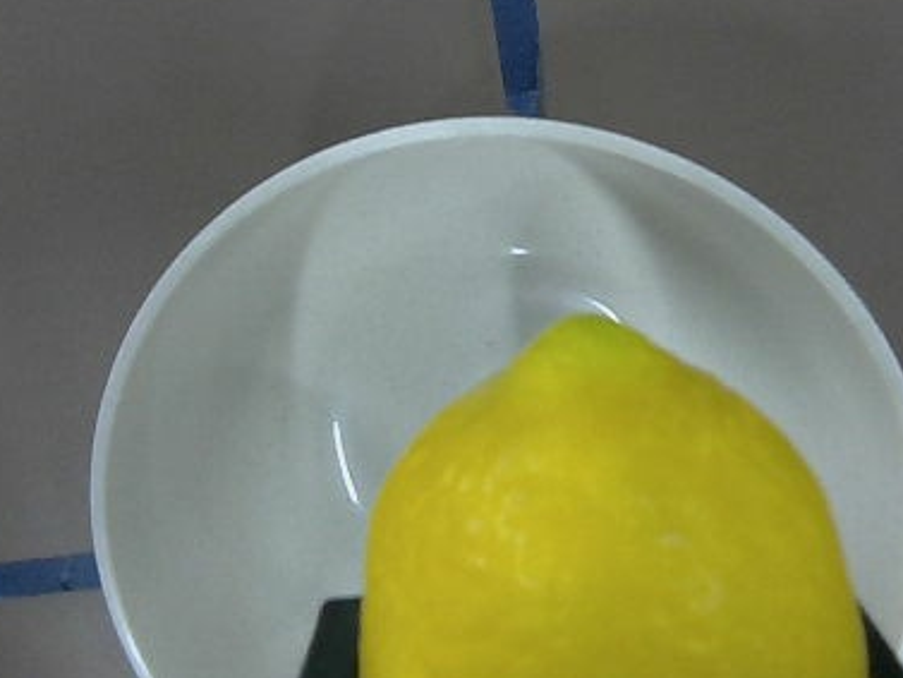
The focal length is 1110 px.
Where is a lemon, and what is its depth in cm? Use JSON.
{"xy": [614, 621], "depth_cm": 10.9}
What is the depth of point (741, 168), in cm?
24.8
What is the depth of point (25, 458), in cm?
28.0
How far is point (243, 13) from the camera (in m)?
0.251
